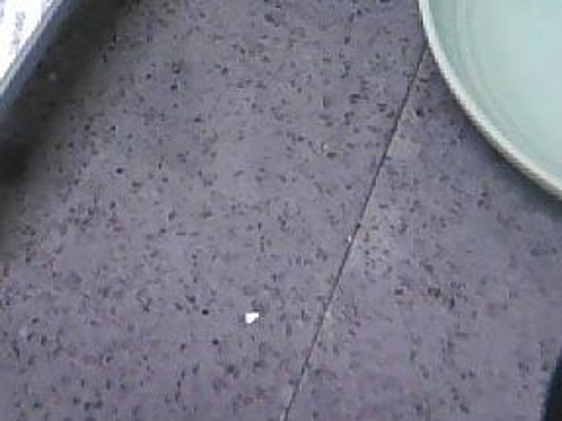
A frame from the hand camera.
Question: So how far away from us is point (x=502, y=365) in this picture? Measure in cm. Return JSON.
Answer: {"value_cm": 28.9}

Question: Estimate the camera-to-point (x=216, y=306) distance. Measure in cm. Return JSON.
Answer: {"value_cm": 29.8}

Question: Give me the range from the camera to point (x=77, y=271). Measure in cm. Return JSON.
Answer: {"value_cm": 30.4}

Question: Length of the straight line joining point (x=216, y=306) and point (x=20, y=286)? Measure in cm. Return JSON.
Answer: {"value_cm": 6.3}

